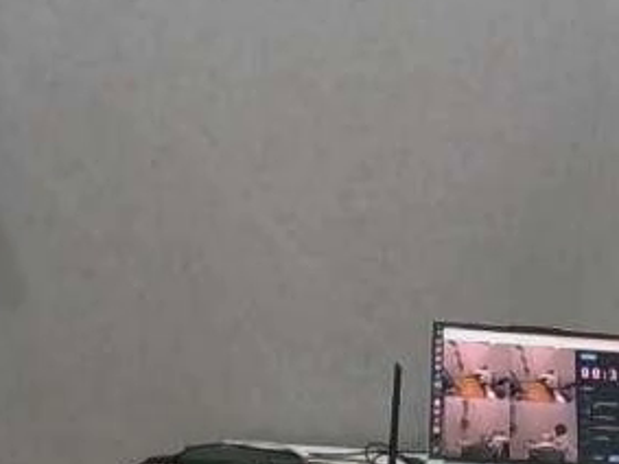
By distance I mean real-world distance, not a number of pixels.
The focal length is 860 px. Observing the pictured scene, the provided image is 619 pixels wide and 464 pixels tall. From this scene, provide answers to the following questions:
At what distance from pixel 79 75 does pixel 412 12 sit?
1.933 feet

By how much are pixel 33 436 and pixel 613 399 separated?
100.5cm

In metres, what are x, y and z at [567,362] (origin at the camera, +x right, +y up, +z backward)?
(0.426, -0.214, -1.365)

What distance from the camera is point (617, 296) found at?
60.81 inches

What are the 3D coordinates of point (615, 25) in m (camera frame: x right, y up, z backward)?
(0.566, 0.384, -1.547)

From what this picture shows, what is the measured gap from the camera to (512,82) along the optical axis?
155.2 cm

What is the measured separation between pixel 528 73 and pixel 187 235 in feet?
2.229

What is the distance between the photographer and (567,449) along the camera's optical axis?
1.315 metres

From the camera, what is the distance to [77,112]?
1.573m

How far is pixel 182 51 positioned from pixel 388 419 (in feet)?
2.451

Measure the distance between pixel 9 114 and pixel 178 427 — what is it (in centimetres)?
61.4

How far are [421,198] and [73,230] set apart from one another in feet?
2.004

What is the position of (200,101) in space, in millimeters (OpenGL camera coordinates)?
(-184, 226, -1567)

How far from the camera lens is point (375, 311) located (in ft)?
5.107

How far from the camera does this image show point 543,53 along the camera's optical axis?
155.0 cm

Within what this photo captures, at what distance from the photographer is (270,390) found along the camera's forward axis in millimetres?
1561

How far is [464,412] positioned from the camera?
52.43 inches

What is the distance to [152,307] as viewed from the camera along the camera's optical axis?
1568 millimetres
